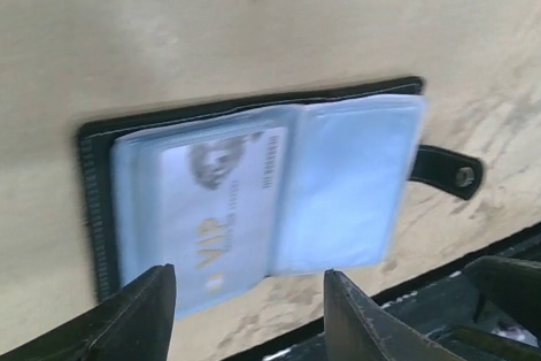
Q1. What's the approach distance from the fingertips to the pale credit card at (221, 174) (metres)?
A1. about 0.05 m

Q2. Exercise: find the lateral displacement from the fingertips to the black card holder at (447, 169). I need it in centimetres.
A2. 10 cm right

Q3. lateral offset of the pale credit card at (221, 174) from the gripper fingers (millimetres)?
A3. 12 mm left

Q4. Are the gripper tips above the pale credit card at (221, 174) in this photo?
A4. no

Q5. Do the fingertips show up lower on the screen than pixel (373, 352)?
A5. no

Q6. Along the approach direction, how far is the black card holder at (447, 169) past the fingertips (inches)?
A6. about 4 in

